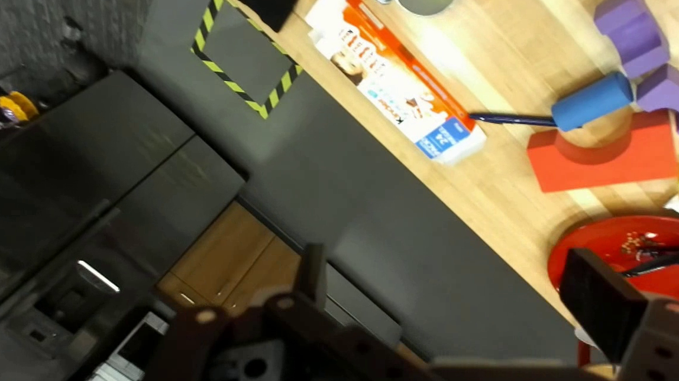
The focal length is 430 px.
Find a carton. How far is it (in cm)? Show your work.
Location: (396, 88)
Endpoints: (370, 101), (416, 58)
Span in pixels = sqrt((416 - 370)^2 + (101 - 58)^2) = 63 px
Actual span ≈ 8.3 cm
Depth = focal length * actual span / span in pixels = 430 * 8.3 / 63 = 56.7 cm
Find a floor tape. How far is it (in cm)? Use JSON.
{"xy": [280, 90], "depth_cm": 193.1}
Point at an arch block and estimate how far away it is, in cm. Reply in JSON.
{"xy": [647, 153], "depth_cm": 48.9}
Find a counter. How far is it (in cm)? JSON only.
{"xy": [503, 203], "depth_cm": 67.6}
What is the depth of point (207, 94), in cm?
212.4
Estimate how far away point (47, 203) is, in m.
1.701
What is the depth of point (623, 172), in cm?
51.3
